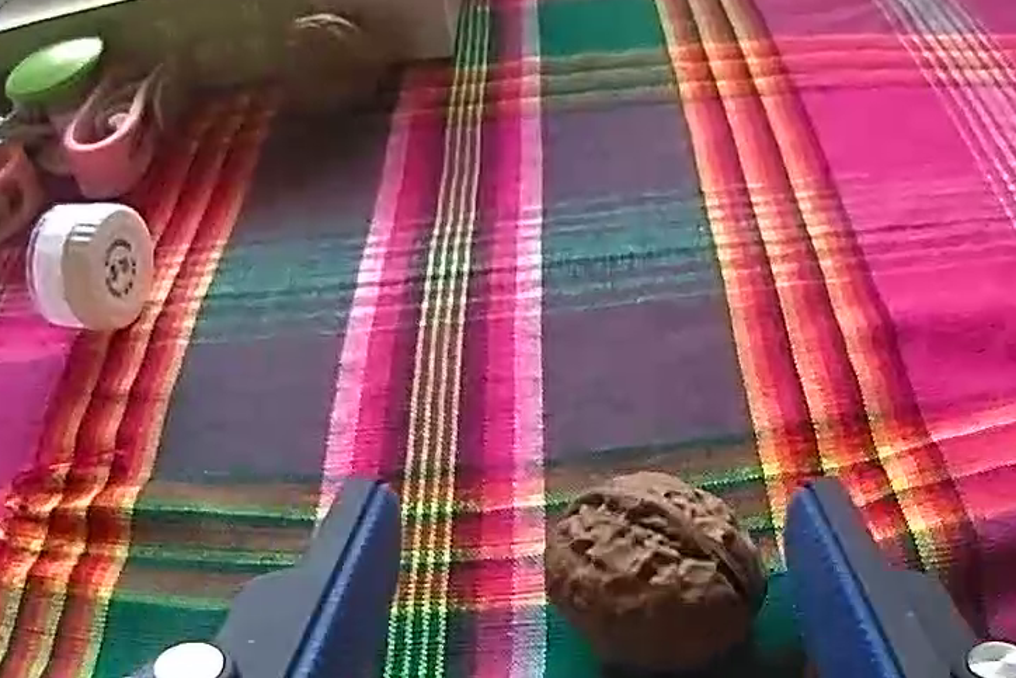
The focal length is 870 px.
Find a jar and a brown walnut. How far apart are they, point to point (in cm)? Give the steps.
Jar: pixel (89, 266), depth ≈ 15.4 cm
Brown walnut: pixel (658, 573), depth ≈ 10.6 cm
Difference across the image ≈ 11.7 cm
Depth difference = 15.4 - 10.6 = 4.8 cm
Total distance = √(difference across the image² + depth difference²) = √(11.7² + 4.8²) = 12.6 cm
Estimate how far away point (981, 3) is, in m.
0.250
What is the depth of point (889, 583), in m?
0.088
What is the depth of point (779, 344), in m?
0.156
